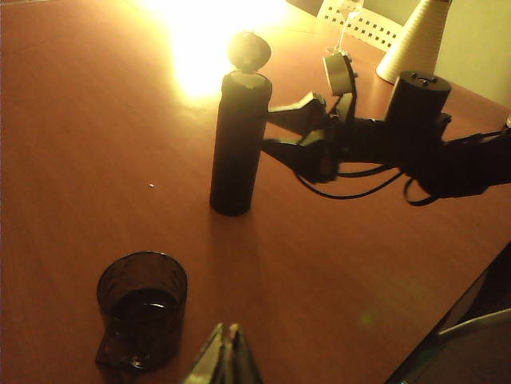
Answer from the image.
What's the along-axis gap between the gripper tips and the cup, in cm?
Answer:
Around 22.0 centimetres
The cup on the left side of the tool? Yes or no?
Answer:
Yes
